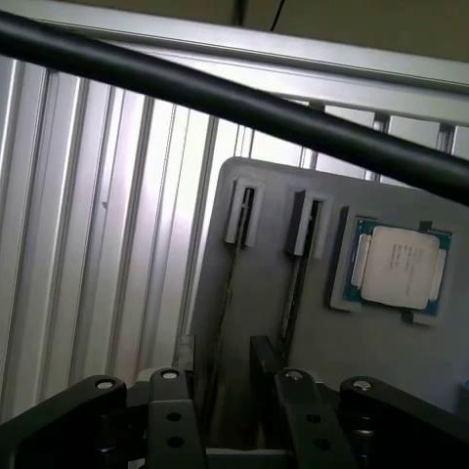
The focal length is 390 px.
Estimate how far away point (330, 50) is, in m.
0.23
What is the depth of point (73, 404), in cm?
9.2
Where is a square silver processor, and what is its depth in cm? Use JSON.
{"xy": [402, 258], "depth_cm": 21.0}
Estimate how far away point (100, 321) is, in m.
0.23
